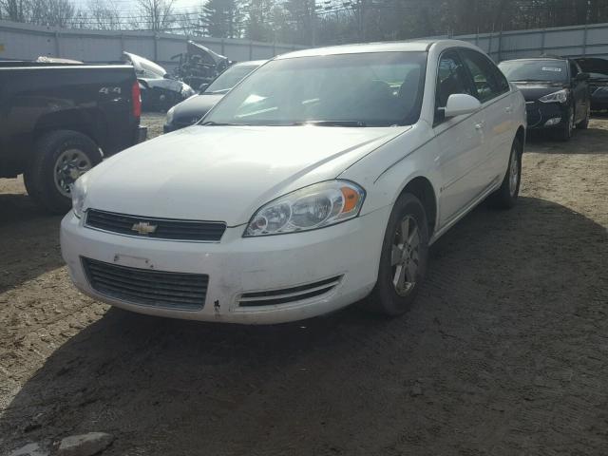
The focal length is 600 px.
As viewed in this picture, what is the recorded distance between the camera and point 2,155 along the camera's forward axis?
5777mm

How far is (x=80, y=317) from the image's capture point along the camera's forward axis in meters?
3.79

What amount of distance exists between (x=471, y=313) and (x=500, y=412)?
1.10 metres

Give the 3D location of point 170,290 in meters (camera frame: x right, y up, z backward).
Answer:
(-0.66, -0.31, -2.98)

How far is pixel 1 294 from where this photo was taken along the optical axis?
165 inches

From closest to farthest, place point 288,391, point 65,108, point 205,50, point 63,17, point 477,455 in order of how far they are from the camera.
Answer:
1. point 477,455
2. point 288,391
3. point 65,108
4. point 205,50
5. point 63,17

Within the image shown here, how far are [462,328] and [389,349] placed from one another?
513 mm

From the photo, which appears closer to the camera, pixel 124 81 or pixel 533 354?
pixel 533 354

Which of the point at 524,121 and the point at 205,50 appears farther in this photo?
the point at 205,50

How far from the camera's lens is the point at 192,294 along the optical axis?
9.66 ft

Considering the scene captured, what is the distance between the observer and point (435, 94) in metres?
4.20

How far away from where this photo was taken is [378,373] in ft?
9.86

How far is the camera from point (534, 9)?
134 ft

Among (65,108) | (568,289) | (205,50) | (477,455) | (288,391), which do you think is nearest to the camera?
(477,455)

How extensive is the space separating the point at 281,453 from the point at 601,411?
4.61 feet

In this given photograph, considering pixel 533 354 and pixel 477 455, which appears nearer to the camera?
pixel 477 455

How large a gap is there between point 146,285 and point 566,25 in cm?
4238

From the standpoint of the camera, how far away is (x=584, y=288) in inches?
159

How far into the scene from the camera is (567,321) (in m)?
3.55

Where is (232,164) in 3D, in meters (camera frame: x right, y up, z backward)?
(-0.40, 0.35, -3.32)

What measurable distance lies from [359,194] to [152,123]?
528 inches

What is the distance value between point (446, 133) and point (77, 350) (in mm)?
2751

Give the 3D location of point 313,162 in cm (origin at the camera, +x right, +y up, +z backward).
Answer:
(5, 35, -323)
